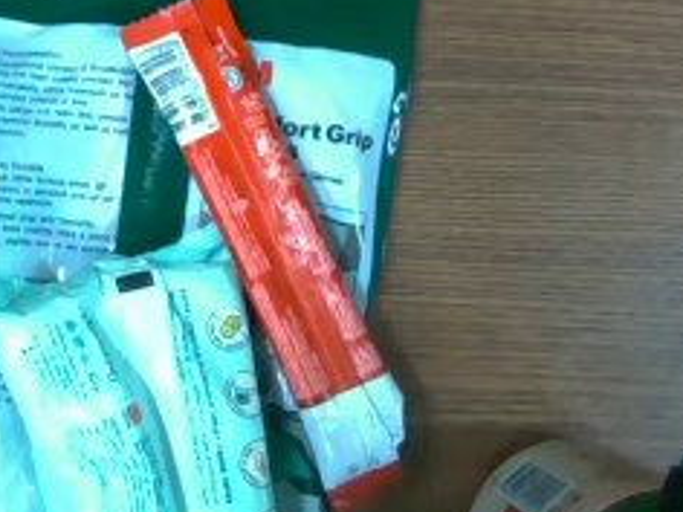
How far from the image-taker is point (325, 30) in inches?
11.39

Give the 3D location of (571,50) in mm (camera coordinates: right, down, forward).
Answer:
(74, -69, 324)

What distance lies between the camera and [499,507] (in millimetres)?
299

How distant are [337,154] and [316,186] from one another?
1.2 cm

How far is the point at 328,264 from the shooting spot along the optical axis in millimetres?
275

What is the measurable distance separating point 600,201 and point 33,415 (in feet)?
0.64

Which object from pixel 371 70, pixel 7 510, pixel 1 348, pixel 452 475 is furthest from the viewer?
pixel 452 475

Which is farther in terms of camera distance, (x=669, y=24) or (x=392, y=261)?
(x=669, y=24)

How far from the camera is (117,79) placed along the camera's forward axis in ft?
0.89

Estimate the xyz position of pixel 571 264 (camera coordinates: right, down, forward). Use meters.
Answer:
(0.073, 0.002, 0.327)

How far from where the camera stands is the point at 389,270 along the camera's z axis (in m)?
0.31

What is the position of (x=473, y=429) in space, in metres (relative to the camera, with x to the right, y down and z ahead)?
(0.040, 0.055, 0.320)

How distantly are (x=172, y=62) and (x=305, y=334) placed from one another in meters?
0.09

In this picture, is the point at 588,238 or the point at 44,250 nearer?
the point at 44,250

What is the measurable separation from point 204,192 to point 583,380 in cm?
14.4

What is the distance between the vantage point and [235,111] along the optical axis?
26.9 cm

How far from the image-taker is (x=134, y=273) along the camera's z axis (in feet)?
0.85

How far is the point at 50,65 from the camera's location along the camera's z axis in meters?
0.27

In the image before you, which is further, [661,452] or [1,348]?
[661,452]

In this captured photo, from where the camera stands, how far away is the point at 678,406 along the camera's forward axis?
1.108 feet

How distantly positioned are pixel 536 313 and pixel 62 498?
163 mm

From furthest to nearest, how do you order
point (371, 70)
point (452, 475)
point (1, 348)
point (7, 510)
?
point (452, 475) → point (371, 70) → point (7, 510) → point (1, 348)
